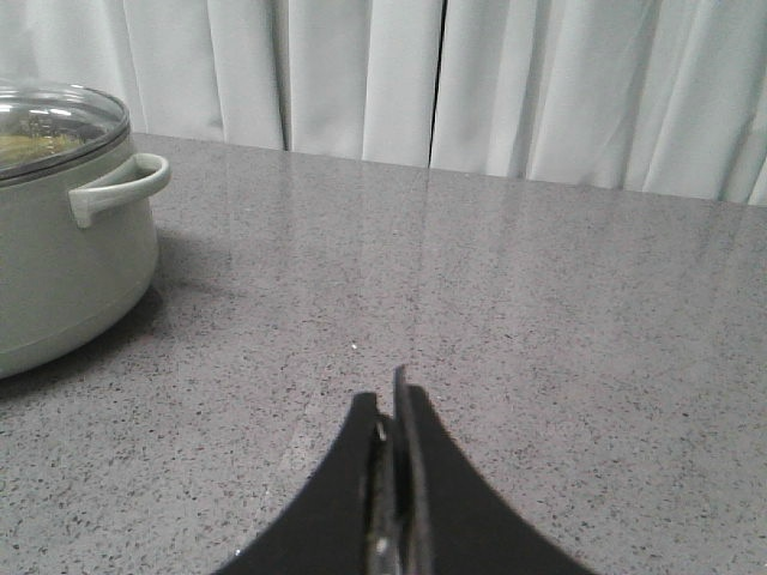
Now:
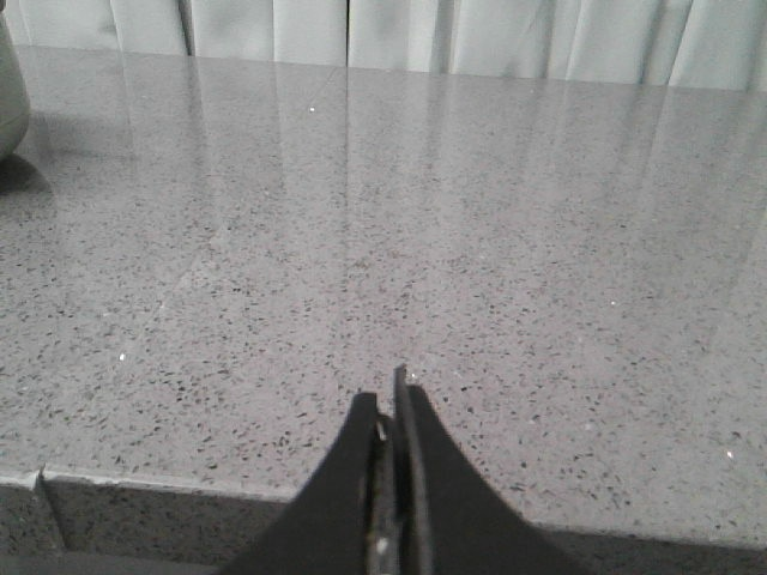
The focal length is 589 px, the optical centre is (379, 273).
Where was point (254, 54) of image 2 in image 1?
[345, 151]
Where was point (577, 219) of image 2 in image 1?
[640, 400]
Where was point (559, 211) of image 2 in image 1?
[623, 387]
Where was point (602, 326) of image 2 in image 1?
[653, 550]
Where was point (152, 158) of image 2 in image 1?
[256, 295]
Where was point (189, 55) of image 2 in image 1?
[286, 151]
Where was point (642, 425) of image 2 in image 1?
out of view
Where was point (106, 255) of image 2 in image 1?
[220, 422]
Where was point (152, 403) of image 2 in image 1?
out of view
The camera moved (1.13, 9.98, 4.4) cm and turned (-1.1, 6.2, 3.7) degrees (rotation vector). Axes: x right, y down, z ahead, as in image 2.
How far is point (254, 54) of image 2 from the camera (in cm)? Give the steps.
In image 1: (345, 151)
Lens distortion: small
With the camera's turn undone = (345, 151) rotated by (1.1, -6.2, -3.7) degrees = (272, 142)
Shift in y = 142 - 54 = 88 px
Pixels from centre = 142 - 273 = -131 px
Depth = (focal length · move down - pixels from centre · move ahead) / shift = (589 · 9.98 - (-131) · 4.4) / 88 = (5878.22 - (-576.4)) / 88 = 6454.62 / 88 = 73.3 cm
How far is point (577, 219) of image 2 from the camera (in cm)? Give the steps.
In image 1: (640, 400)
Lens distortion: small
With the camera's turn undone = (640, 400) rotated by (1.1, -6.2, -3.7) degrees = (573, 369)
Shift in y = 369 - 219 = 150 px
Pixels from centre = 369 - 273 = 96 px
Depth = (focal length · move down - pixels from centre · move ahead) / shift = (589 · 9.98 - 96 · 4.4) / 150 = (5878.22 - 422.4) / 150 = 5455.82 / 150 = 36.4 cm
